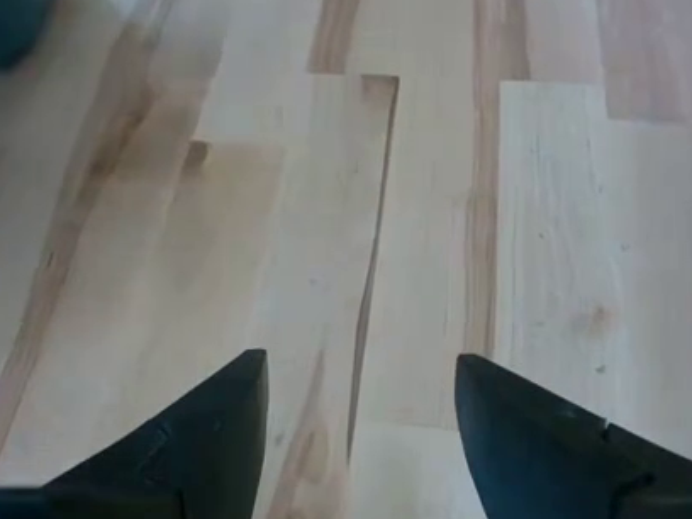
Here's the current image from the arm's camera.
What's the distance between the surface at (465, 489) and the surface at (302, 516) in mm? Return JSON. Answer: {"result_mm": 50}
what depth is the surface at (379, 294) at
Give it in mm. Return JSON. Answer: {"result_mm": 200}
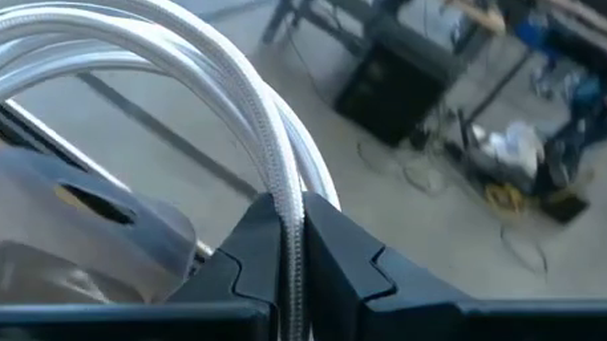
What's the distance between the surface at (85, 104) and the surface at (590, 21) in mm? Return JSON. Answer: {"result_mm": 2968}
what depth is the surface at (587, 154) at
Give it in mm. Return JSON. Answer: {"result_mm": 3828}
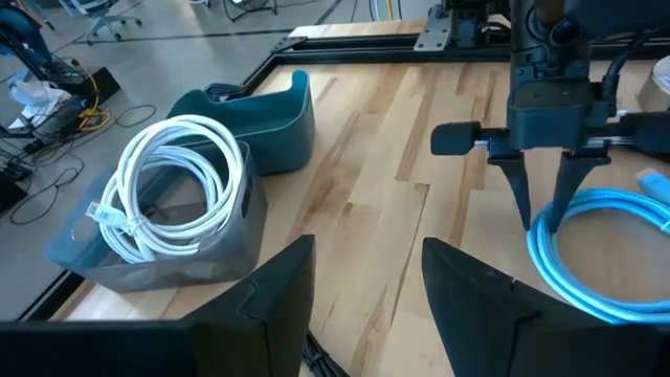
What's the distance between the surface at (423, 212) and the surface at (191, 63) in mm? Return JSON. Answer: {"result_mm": 3389}
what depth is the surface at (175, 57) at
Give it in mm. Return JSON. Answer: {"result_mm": 3346}
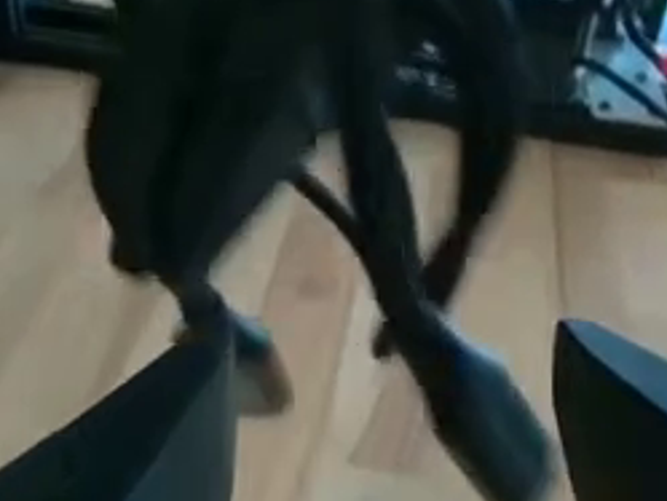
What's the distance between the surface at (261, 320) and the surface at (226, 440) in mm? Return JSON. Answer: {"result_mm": 298}
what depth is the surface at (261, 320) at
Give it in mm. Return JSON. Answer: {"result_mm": 392}
